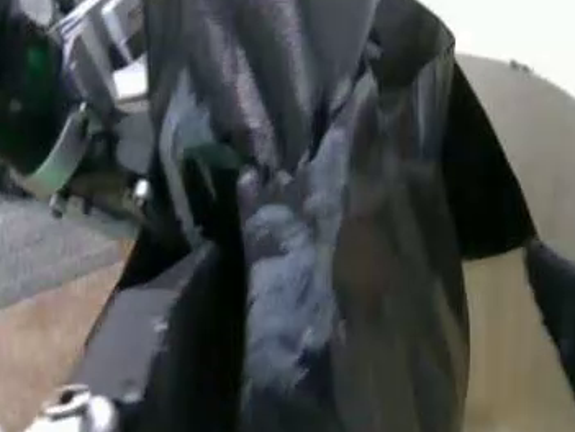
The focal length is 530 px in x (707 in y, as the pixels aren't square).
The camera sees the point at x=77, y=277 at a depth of 0.841 m.
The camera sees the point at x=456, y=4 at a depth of 0.509 m.
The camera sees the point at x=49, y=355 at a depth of 0.733 m.
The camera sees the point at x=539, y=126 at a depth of 0.238 m.
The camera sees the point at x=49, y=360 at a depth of 0.727 m.
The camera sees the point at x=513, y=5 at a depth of 0.454 m.
